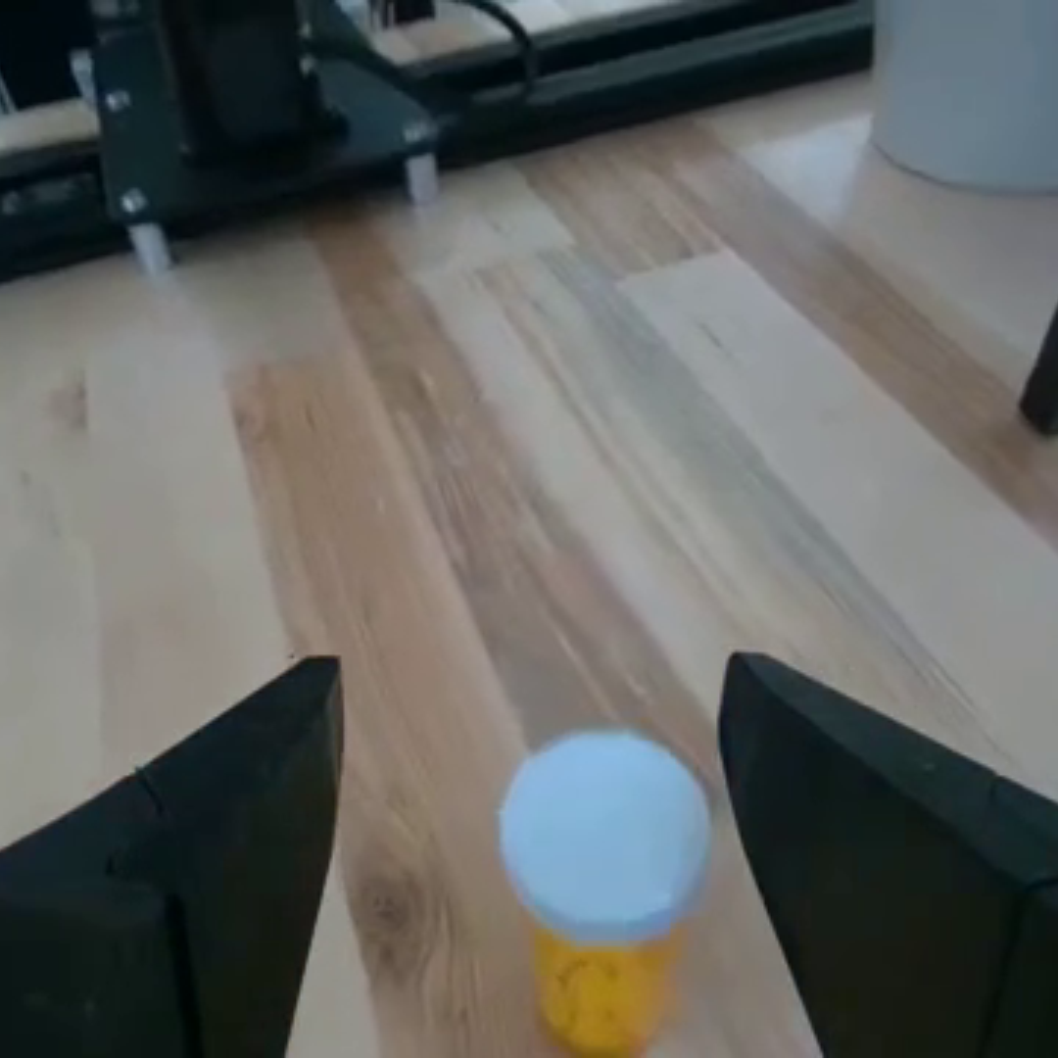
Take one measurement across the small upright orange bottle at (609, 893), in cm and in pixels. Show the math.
Physical span ~ 2.1 cm
Edge pixels: (518, 893), (695, 893)
Span in the image = 695 - 518 = 177 px
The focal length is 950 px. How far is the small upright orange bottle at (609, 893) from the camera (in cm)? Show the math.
Depth = focal length * physical span / span in the image = 950 * 2.1 / 177 = 11.3 cm
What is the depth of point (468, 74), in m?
0.41
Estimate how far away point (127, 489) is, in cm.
27.0
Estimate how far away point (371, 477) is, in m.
0.26
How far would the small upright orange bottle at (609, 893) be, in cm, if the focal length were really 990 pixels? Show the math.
Depth = focal length * physical span / span in the image = 990 * 2.1 / 177 = 11.7 cm
